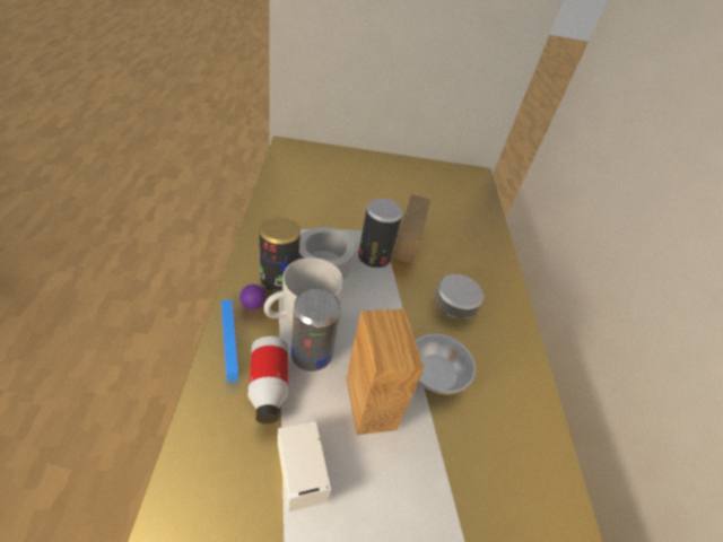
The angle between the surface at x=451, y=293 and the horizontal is 1 deg.
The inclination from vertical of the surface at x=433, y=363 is 90 deg.
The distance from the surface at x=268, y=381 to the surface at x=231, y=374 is 72 mm.
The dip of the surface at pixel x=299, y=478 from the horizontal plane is 0 deg.
